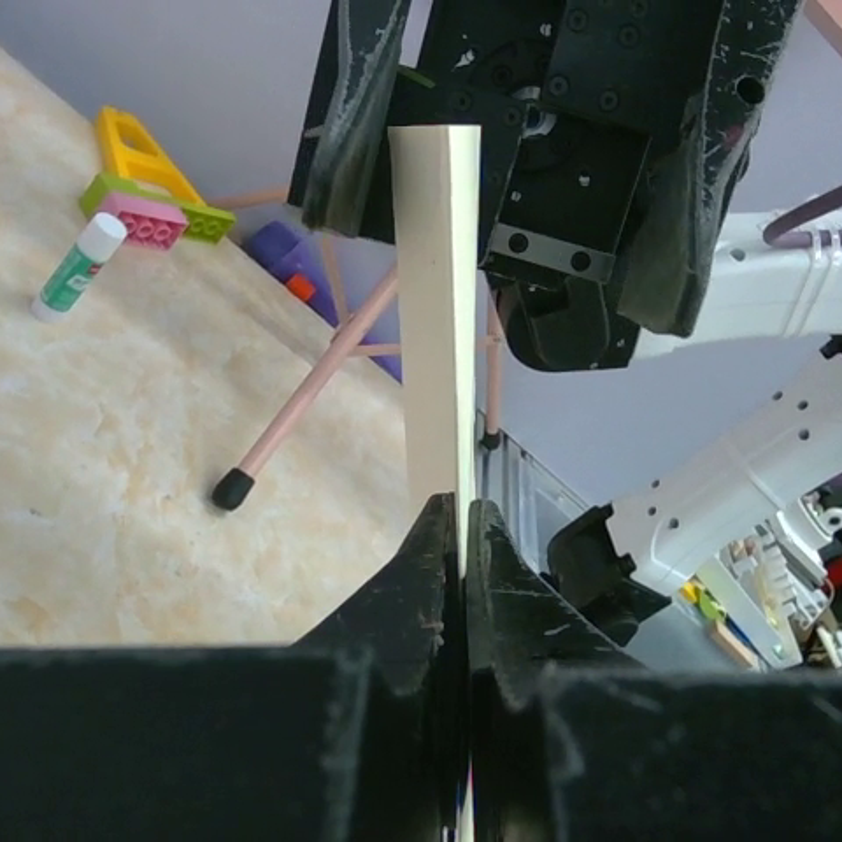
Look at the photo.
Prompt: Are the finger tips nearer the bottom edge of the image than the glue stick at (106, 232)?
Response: Yes.

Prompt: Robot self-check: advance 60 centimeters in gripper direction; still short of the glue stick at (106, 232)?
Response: No.

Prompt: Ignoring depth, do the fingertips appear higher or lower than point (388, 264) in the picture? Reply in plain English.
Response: In the picture, the fingertips appear lower than point (388, 264).

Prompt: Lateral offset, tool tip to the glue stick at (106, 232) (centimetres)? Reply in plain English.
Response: Around 21 centimeters left.

